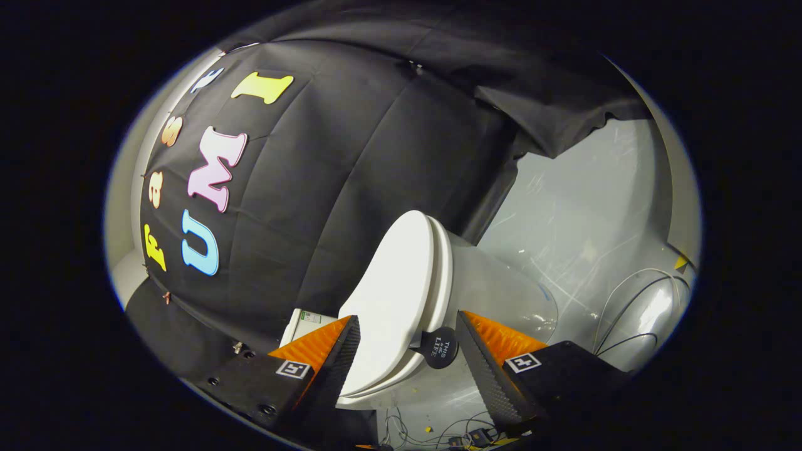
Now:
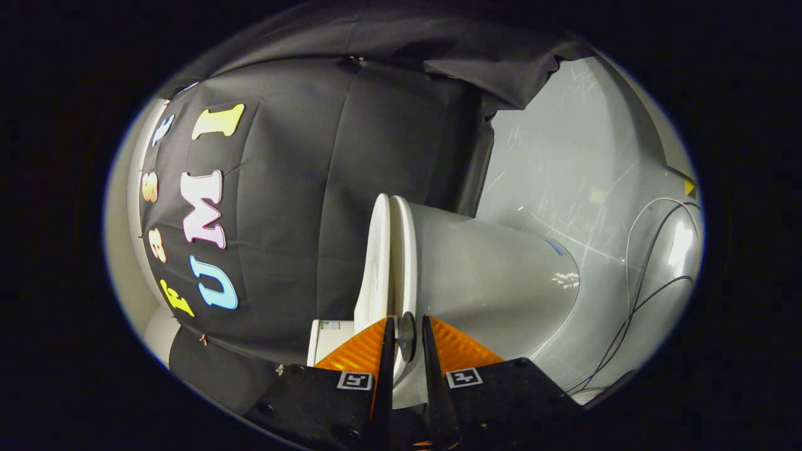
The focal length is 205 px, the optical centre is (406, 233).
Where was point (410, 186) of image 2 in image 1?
[426, 204]
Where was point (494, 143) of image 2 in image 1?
[514, 183]
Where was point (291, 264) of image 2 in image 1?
[285, 247]
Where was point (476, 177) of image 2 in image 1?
[488, 208]
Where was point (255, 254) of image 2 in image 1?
[252, 227]
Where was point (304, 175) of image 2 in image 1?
[329, 163]
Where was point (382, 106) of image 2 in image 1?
[425, 120]
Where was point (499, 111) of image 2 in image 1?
[529, 153]
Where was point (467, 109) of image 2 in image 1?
[499, 144]
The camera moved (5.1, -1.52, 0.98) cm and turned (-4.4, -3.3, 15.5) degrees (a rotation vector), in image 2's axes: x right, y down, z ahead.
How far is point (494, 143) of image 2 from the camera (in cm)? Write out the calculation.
Same point in image 1: (514, 183)
Lens distortion: too large to triangulate
Depth by eye ≈ 59.9 cm
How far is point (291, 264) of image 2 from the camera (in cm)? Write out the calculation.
Same point in image 1: (285, 247)
Lens distortion: too large to triangulate
Depth by eye ≈ 68.0 cm
